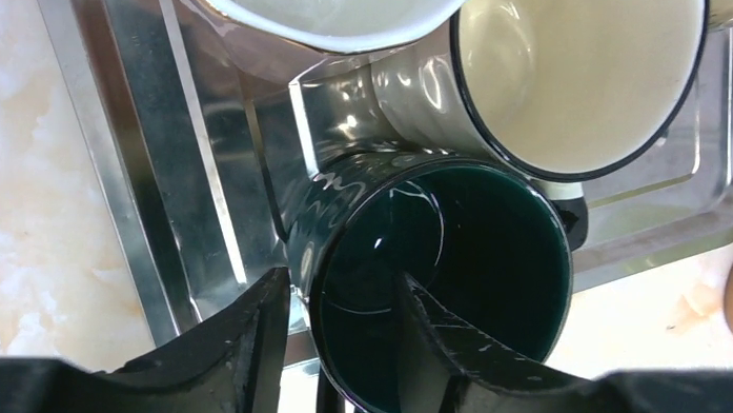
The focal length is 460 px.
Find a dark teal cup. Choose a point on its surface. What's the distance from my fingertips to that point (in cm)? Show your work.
Where the fingertips would meet: at (336, 283), depth ≈ 14.9 cm
Dark teal cup: at (429, 216), depth ≈ 21.6 cm
Forward = object depth - fingertip depth = 21.6 - 14.9 = 6.7 cm
Right of the fingertips ≈ 4.4 cm
Down from the fingertips ≈ -2.3 cm
Distance = √(forward² + right² + down²) = √(6.7² + 4.4² + (-2.3)²) = 8.3 cm
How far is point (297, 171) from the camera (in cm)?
20.8
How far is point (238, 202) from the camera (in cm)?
20.5
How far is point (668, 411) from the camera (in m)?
0.031
